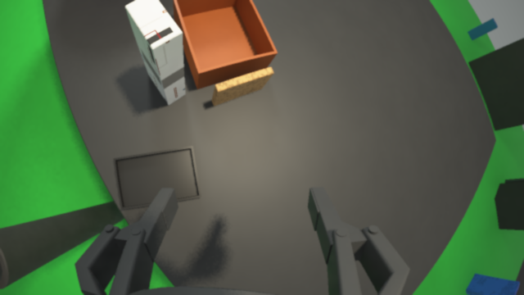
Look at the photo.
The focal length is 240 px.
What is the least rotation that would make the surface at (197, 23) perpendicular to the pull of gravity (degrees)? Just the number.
0
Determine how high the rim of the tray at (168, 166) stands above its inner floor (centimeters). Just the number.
0.9
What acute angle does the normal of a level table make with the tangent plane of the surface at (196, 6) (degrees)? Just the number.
0
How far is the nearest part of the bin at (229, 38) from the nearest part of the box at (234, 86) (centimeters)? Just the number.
1.7
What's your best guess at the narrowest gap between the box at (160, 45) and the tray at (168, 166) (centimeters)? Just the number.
5.8
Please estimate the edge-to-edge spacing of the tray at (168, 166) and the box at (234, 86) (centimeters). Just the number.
5.9
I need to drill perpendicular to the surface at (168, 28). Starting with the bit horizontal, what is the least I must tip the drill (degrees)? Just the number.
90
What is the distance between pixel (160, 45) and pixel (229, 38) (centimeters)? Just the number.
18.4
